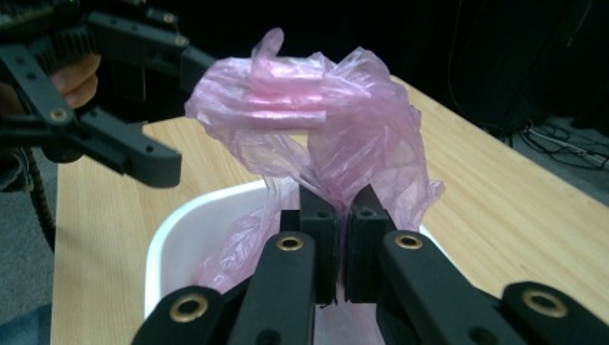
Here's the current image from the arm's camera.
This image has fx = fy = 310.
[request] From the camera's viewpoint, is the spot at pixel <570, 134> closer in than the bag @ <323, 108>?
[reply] no
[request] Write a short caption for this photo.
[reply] Gripper holding a pink plastic bag
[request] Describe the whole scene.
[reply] A dark gripper with brass-coloured fittings is pinching a thin pink plastic bag above a white container on a light wooden table. Another dark mechanical arm reaches in from the left, with a person's fingers visible beside it. The background is dark, with some cables lying on the floor at the right.
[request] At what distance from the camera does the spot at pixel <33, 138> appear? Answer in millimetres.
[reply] Measured from the camera, the spot at pixel <33, 138> is 125 millimetres away.
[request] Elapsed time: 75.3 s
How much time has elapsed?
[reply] The elapsed time is 75.3 seconds.
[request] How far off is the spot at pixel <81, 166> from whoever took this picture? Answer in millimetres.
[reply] The camera sees the spot at pixel <81, 166> at a depth of 399 millimetres.
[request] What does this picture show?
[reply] A robotic gripper holds a crumpled pink plastic bag over a white container on a wooden table.
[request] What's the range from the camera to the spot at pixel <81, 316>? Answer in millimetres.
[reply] Relative to the camera, the spot at pixel <81, 316> sits at a depth of 262 millimetres.
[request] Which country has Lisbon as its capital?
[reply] Lisbon is the capital of Portugal.
